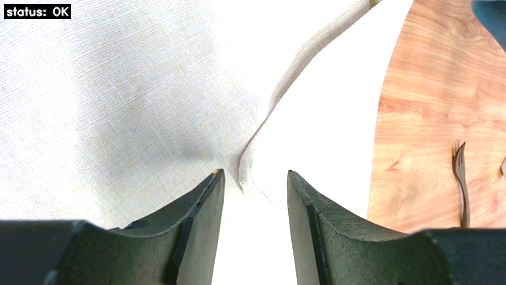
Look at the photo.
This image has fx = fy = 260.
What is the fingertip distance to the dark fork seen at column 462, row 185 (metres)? 0.367 meters
